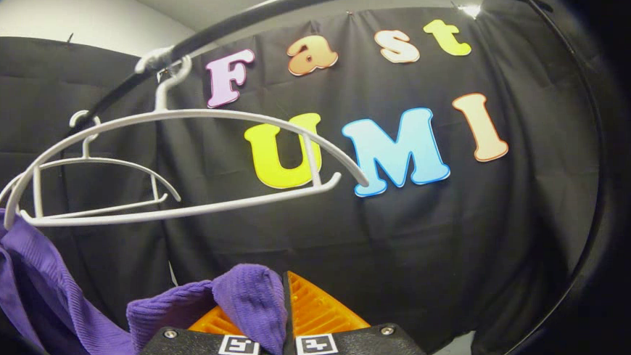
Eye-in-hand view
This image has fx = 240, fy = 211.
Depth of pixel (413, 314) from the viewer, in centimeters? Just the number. 67.7
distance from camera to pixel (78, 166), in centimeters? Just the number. 55.7
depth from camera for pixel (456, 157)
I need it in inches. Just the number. 28.1
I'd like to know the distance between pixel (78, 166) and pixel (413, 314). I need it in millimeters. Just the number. 1453
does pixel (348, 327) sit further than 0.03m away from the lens yes
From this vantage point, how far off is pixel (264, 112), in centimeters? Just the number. 91.3
